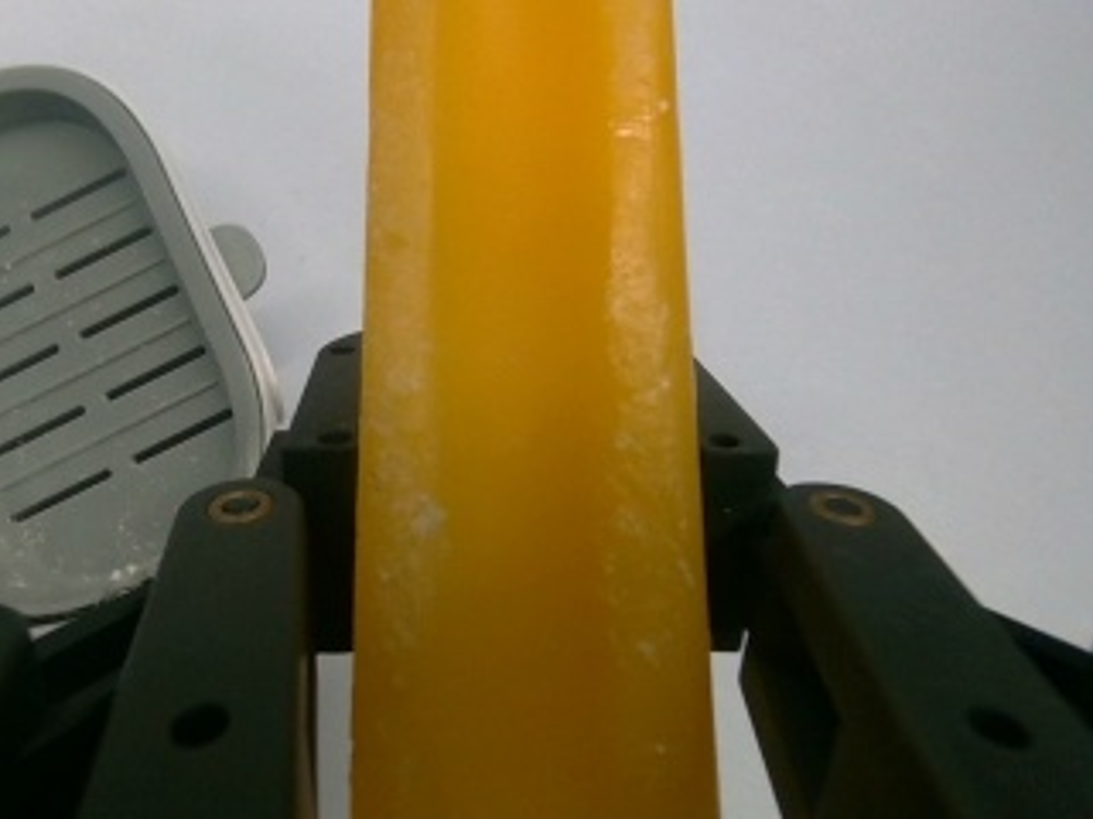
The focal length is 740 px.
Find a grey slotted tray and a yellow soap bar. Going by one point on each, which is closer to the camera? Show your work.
Grey slotted tray: at (42, 342), depth: about 17.4 cm
Yellow soap bar: at (534, 697), depth: about 6.9 cm
Depths: 6.9 < 17.4
Closer: yellow soap bar
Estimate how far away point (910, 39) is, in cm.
29.2
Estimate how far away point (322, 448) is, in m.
0.085
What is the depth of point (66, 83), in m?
0.172
